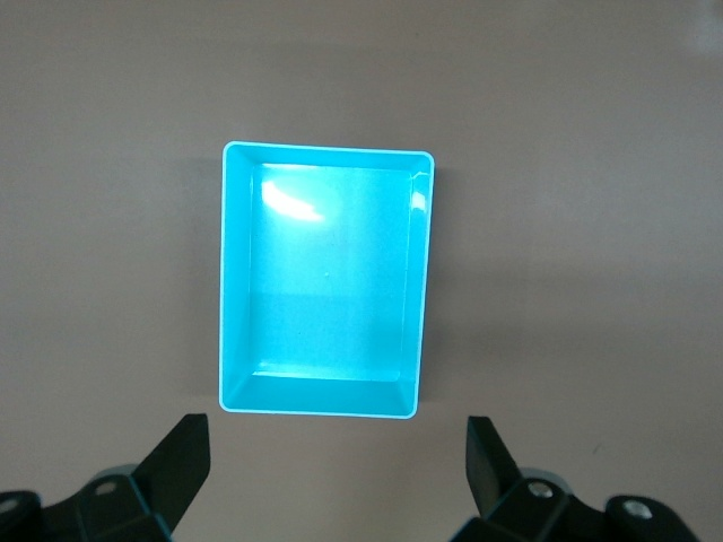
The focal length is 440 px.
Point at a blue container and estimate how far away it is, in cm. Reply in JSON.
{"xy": [324, 225], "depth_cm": 61.0}
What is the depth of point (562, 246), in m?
0.622
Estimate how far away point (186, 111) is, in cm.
58.4
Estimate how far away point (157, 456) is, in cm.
12.3
